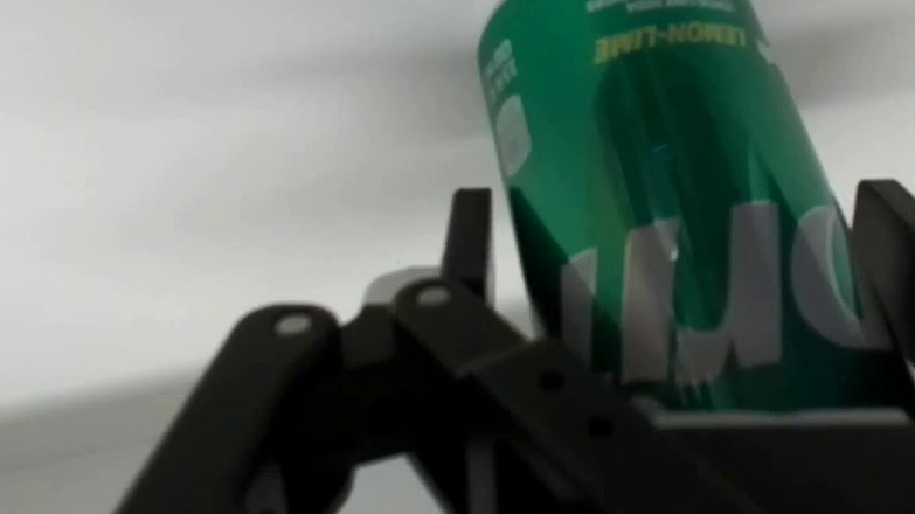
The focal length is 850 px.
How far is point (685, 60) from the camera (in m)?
0.15
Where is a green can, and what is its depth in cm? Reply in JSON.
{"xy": [664, 131], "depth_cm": 13.9}
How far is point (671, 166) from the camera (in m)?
0.14
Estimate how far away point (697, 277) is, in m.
0.13
